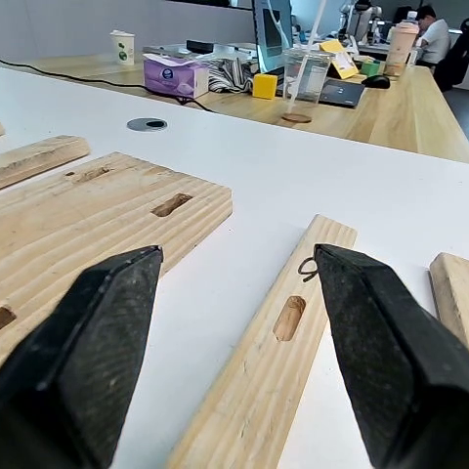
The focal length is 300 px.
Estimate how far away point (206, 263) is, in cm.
22.2
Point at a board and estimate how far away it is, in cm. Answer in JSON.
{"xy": [239, 427], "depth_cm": 11.7}
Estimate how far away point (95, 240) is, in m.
0.19
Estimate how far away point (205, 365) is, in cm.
15.7
